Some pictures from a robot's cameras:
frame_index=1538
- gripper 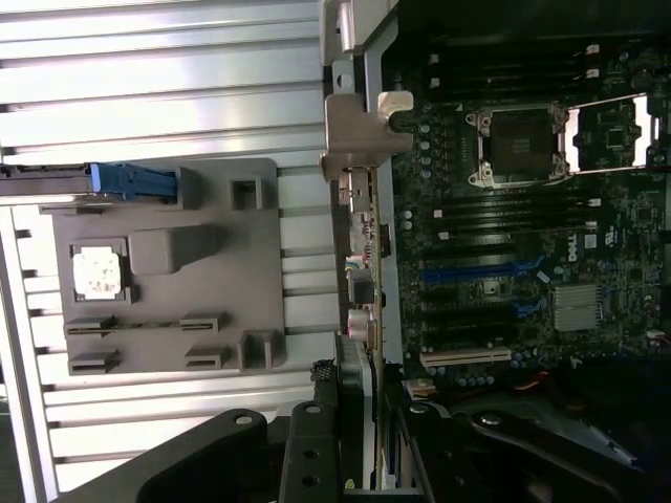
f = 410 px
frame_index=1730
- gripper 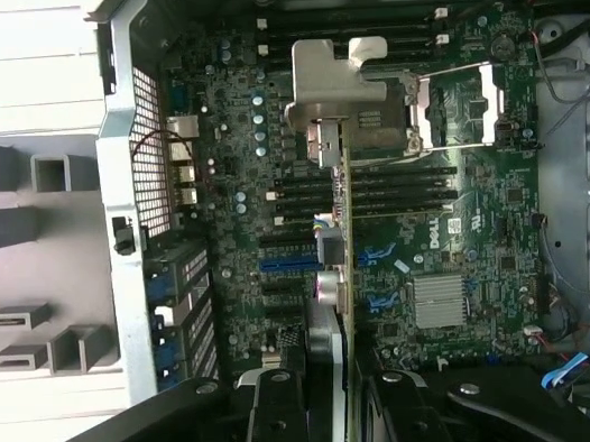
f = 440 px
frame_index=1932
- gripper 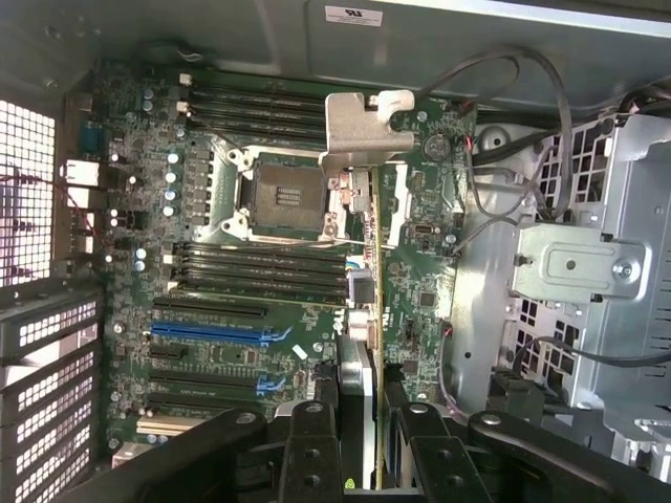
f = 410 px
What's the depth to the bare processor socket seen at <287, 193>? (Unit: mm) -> 329
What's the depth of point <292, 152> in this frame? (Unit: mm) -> 326
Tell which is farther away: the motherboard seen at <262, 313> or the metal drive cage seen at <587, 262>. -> motherboard
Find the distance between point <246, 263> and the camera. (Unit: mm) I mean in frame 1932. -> 333
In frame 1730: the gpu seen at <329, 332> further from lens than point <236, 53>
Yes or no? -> no
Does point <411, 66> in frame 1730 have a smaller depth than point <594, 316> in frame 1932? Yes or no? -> no
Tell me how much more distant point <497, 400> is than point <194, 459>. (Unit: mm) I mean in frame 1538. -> 307
